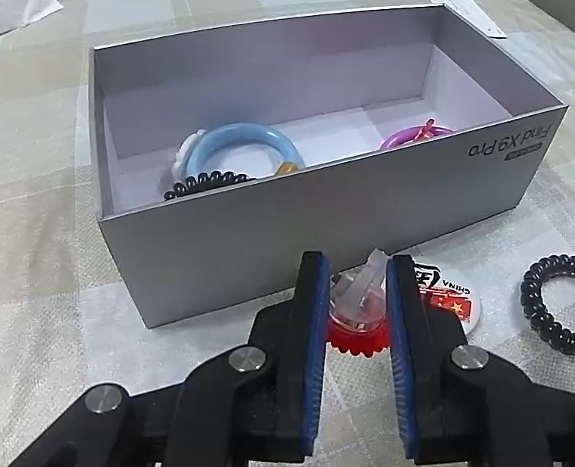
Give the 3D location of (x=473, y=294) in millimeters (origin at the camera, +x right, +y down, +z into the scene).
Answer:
(75, 27, 181)

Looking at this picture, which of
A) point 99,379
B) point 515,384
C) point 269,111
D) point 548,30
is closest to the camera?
point 515,384

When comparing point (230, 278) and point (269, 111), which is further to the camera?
point (269, 111)

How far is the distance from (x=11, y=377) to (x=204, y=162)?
127 millimetres

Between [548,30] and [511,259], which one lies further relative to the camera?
[548,30]

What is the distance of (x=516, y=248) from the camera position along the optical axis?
0.20m

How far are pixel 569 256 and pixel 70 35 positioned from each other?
13.87 inches

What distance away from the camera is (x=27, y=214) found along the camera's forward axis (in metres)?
0.20

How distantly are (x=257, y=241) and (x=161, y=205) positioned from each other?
0.04 m

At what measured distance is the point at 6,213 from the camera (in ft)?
0.65

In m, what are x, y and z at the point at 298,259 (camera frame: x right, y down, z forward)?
(0.004, 0.010, 0.169)

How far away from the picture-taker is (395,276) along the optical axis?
0.353 feet

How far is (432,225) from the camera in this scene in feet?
0.62

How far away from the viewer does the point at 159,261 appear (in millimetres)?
141

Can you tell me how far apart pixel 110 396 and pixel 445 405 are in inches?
2.22

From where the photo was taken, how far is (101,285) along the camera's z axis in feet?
0.58

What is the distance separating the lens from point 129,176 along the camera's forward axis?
0.21 meters

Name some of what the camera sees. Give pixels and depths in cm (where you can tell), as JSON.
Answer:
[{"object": "red toothed clear-topped trinket", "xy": [354, 312]}, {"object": "open silver cardboard box", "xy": [322, 222], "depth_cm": 15.6}]
